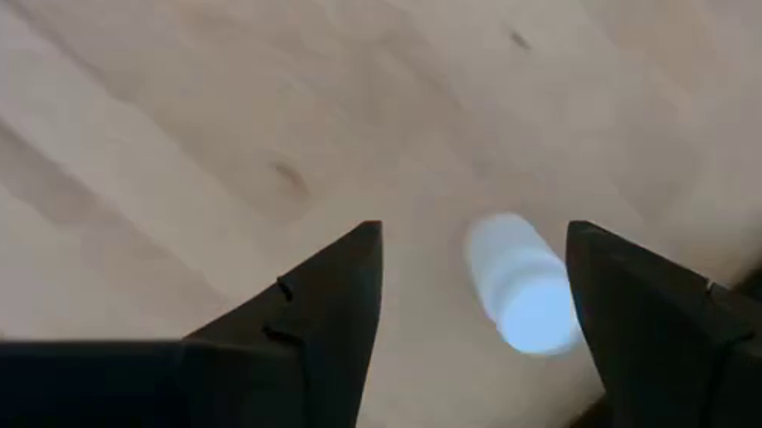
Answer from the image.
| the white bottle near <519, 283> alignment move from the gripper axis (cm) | 2.7 to the right / 5.9 down |
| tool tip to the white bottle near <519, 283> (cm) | 9.3 |
